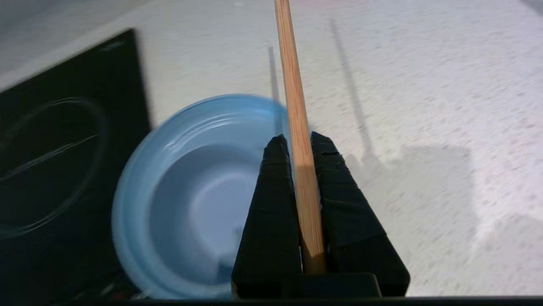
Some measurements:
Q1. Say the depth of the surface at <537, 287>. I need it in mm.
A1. 178 millimetres

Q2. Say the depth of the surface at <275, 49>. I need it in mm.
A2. 333 millimetres

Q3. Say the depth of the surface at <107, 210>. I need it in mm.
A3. 289 millimetres

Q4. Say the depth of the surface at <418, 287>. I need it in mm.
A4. 195 millimetres

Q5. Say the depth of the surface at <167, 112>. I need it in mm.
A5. 338 millimetres

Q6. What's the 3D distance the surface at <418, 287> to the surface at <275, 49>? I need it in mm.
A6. 280 millimetres

